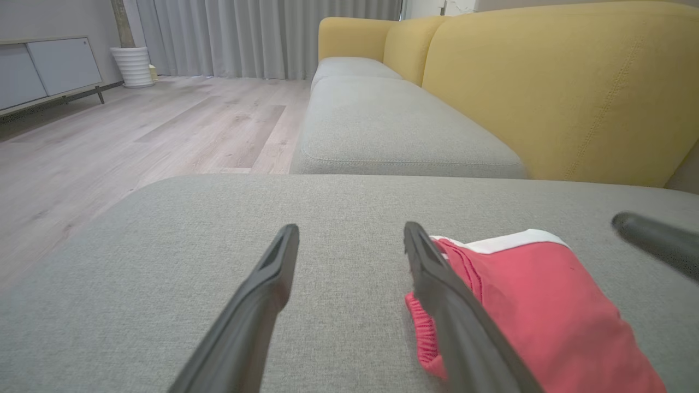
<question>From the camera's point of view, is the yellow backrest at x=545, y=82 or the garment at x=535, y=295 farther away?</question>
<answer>the yellow backrest</answer>
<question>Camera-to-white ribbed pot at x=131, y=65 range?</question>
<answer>approximately 101.0 inches</answer>
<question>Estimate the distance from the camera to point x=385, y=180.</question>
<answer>approximately 16.7 inches</answer>
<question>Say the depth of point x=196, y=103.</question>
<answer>approximately 87.3 inches</answer>
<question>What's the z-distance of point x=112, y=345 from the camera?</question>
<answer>approximately 7.3 inches</answer>
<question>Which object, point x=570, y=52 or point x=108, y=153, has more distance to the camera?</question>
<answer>point x=108, y=153</answer>
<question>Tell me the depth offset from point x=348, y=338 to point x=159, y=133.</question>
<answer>approximately 54.4 inches</answer>
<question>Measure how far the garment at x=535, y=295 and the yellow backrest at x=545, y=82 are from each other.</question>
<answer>approximately 26.4 inches</answer>
